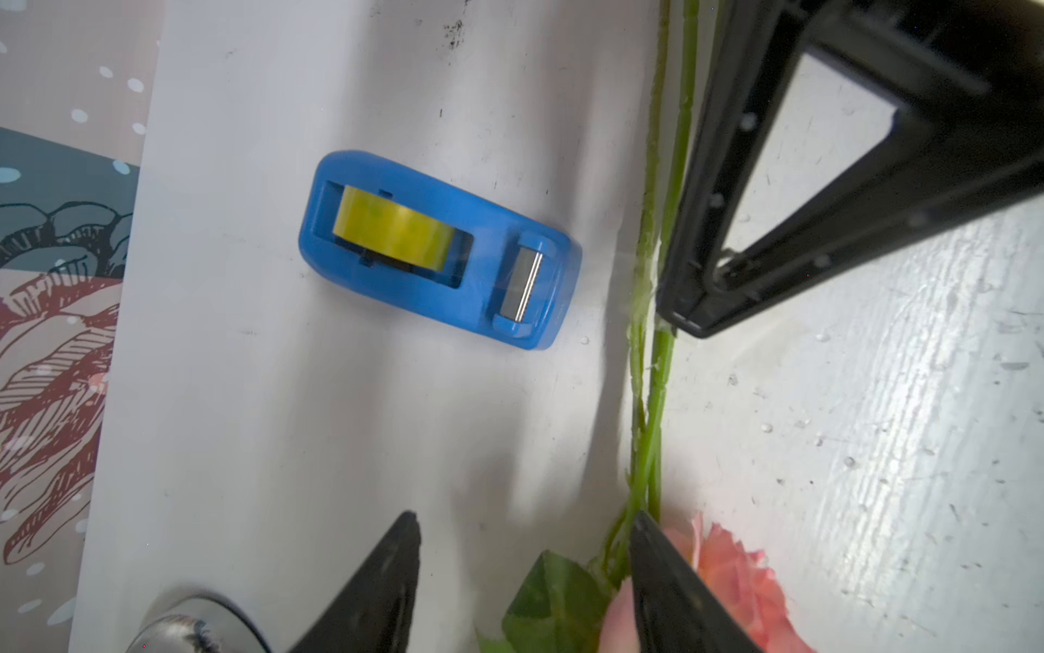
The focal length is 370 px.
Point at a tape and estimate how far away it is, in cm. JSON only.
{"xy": [395, 229], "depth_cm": 13.5}
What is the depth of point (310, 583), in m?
0.222
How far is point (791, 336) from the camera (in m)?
0.147
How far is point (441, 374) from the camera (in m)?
0.195
